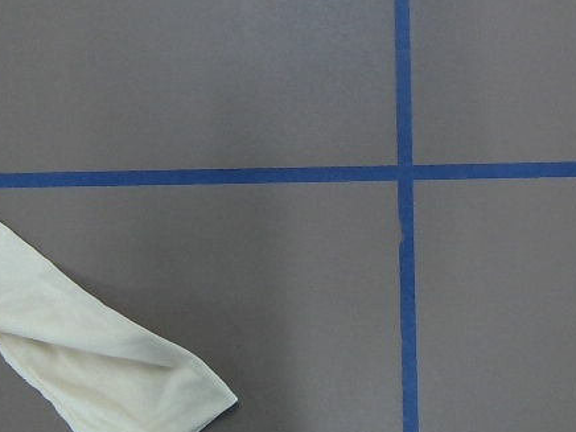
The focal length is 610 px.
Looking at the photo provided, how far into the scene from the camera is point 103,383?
1.314 feet

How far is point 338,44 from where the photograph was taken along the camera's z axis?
1.325 feet

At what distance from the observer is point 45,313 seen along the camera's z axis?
400 mm

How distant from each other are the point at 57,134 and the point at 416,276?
25.6cm

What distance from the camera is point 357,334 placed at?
389 mm

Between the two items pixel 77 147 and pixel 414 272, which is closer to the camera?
pixel 414 272

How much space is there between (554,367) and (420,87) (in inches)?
7.81

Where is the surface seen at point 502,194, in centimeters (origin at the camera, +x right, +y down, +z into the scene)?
(13.8, -1.4, 38.7)

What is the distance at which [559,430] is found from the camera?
0.373 m

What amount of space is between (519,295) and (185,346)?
218 mm

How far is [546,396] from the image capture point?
37.5cm

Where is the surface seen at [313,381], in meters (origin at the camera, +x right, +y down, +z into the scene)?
(0.017, 0.106, 0.390)

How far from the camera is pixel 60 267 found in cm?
41.3

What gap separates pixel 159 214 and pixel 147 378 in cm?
10.7

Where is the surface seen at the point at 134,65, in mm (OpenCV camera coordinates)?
(-102, -101, 416)

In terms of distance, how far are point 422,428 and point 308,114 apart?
215 millimetres

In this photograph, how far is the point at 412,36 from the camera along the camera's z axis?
40.0 cm

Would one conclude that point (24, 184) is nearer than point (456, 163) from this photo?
No

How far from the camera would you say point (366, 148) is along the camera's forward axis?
1.303ft

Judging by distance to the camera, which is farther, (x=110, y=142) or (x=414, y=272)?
(x=110, y=142)

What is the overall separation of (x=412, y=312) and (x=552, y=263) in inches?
3.72
